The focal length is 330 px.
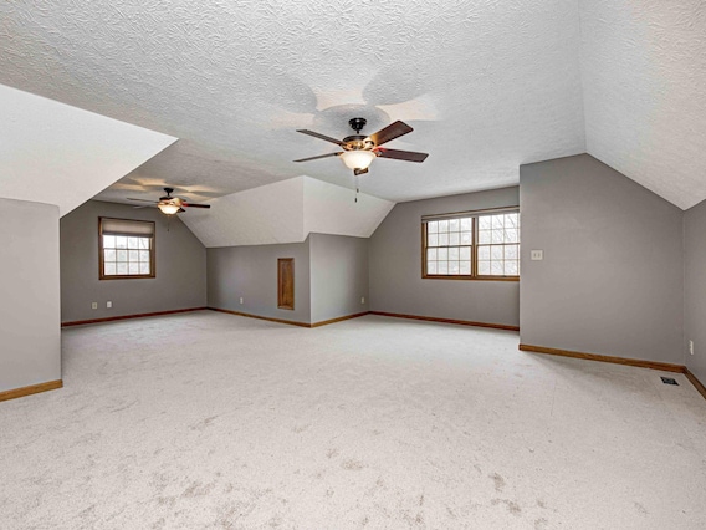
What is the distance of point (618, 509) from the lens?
5.42 ft

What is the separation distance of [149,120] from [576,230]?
15.5 feet

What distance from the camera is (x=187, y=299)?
7.66 meters

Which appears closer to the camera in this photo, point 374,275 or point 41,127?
point 41,127

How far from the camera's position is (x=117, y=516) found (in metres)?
1.48

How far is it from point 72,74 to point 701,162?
4.37 metres

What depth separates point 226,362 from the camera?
3819 millimetres

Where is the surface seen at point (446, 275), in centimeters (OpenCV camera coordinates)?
(178, 21, 637)

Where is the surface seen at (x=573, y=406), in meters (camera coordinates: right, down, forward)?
(1.79, 1.15, 2.77)

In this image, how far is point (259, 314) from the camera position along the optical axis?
6.85m

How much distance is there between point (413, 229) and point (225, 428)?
5.25 metres

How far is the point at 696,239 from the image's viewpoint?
323 centimetres

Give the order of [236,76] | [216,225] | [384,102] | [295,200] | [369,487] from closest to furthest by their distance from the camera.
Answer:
[369,487] < [236,76] < [384,102] < [295,200] < [216,225]

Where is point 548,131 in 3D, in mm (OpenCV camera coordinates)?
(1885, -1296, 3277)

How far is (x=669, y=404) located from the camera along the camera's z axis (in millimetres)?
2813

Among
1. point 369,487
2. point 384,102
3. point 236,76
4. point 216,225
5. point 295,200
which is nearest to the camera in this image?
point 369,487

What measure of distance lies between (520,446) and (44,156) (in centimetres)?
431

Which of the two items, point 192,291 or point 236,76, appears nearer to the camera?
point 236,76

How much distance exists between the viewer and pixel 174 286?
7.42 meters

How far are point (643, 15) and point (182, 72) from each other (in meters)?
2.47

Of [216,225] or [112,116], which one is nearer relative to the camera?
[112,116]

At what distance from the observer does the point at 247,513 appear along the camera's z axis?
1.54 meters

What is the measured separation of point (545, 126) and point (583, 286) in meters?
2.00
